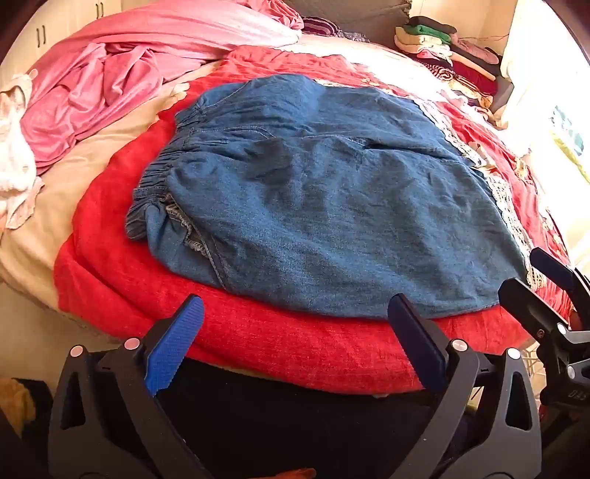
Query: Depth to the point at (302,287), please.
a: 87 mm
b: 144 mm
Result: b: 144 mm
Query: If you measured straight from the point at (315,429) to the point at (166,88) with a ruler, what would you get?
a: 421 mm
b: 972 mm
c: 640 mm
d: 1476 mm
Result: c: 640 mm
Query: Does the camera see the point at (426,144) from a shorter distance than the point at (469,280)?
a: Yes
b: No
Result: b: No
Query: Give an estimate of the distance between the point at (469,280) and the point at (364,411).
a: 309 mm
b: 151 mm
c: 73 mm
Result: b: 151 mm
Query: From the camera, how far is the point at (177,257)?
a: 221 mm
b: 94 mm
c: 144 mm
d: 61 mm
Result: c: 144 mm
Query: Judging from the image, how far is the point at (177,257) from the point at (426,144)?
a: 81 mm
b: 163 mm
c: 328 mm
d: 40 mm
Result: c: 328 mm
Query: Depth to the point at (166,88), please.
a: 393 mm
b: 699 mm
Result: a: 393 mm
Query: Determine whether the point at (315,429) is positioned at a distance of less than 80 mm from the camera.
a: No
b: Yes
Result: a: No
